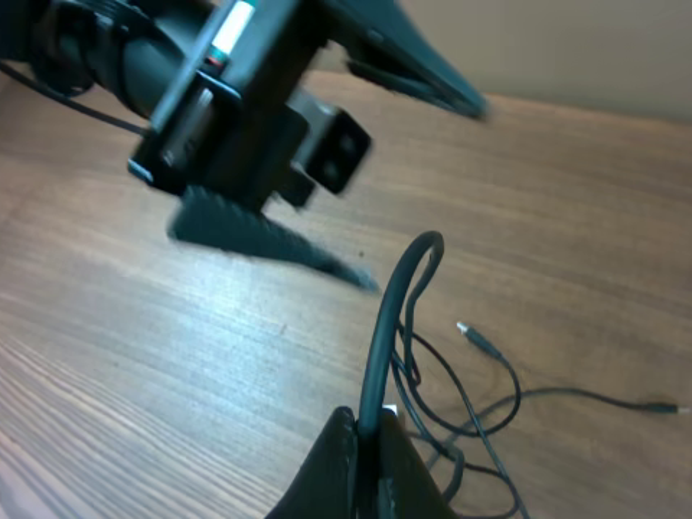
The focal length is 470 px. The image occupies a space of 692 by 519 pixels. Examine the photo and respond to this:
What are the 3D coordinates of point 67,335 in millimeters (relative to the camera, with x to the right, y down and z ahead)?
(-321, 87, 549)

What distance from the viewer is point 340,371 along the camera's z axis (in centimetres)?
45.2

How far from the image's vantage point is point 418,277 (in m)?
0.479

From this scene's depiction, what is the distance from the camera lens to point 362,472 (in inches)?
3.19

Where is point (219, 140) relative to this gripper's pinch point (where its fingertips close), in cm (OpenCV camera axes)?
(-5.6, -8.4, 10.1)

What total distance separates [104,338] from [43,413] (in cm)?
9.4

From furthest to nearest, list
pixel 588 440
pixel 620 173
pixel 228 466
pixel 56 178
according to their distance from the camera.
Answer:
pixel 56 178 > pixel 620 173 > pixel 228 466 > pixel 588 440

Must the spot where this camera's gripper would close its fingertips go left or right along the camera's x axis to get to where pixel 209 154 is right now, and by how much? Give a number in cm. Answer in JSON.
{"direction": "left", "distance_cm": 6.0}

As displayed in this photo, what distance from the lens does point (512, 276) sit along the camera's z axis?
45.9 cm

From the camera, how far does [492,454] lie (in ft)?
1.262

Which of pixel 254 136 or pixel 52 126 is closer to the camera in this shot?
pixel 254 136

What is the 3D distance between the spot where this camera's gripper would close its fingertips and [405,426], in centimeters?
34.2

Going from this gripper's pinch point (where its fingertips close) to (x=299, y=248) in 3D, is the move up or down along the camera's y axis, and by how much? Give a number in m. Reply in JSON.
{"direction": "up", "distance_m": 0.039}

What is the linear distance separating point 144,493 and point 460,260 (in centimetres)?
37.7

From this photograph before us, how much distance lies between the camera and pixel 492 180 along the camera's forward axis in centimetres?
52.1

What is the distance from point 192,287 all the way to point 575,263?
1.356ft

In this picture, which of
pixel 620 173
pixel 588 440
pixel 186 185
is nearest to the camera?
pixel 186 185

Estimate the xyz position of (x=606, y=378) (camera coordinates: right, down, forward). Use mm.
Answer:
(225, 103, 392)

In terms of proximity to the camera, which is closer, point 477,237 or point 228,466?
point 228,466

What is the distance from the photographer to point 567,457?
0.371 meters

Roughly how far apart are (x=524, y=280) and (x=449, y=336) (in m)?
0.094

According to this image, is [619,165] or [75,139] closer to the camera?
[619,165]

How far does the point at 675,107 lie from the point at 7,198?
2.912 feet

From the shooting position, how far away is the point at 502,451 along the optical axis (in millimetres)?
384

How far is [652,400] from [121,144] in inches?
28.73

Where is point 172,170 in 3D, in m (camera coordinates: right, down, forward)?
(-0.067, -0.034, 0.183)

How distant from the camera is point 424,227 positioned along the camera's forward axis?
0.510 meters
